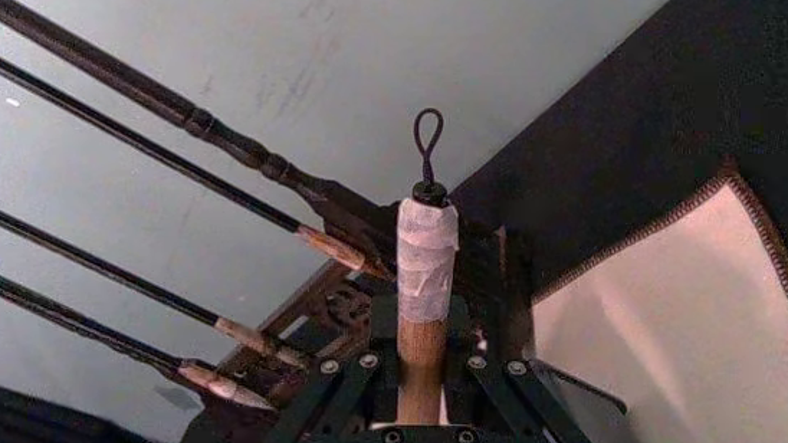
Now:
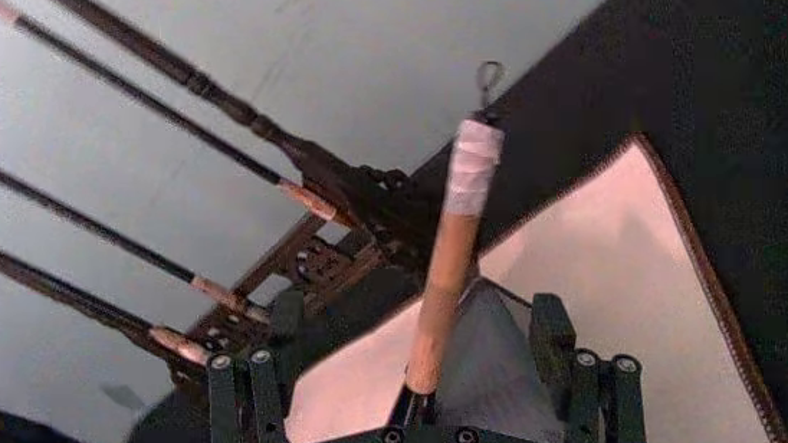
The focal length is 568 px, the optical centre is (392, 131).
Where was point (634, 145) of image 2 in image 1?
[726, 190]
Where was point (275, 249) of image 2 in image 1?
[303, 291]
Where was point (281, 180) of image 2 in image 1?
[299, 227]
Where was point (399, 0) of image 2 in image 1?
[435, 1]
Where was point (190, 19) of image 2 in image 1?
[208, 30]
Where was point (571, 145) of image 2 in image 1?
[642, 175]
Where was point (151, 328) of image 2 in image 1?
[181, 365]
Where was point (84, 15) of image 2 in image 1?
[64, 53]
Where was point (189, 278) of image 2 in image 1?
[211, 321]
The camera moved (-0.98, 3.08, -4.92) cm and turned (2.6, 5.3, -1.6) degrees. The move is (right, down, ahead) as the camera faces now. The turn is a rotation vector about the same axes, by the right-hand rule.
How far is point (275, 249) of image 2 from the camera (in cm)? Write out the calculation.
Match in image 1: (303, 291)
Lens distortion: small
With the camera's turn undone = (303, 291) rotated by (-2.6, -5.3, 1.6) degrees = (242, 319)
Parallax in y = 319 − 249 = 70 px
Pixels from centre = 319 − 131 = 188 px
Depth = (focal length × move down − pixels from centre × move ahead) ÷ parallax = (568 × 3.08 − 188 × (-4.92)) ÷ 70 = (1749.44 − (-924.96)) ÷ 70 = 2674.4 ÷ 70 = 38.2 cm
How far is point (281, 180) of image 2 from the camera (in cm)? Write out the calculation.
Match in image 1: (299, 227)
Lens distortion: small
With the camera's turn undone = (299, 227) rotated by (-2.6, -5.3, 1.6) degrees = (240, 252)
Parallax in y = 252 − 180 = 72 px
Pixels from centre = 252 − 131 = 121 px
Depth = (focal length × move down − pixels from centre × move ahead) ÷ parallax = (568 × 3.08 − 121 × (-4.92)) ÷ 72 = (1749.44 − (-595.32)) ÷ 72 = 2344.76 ÷ 72 = 32.6 cm
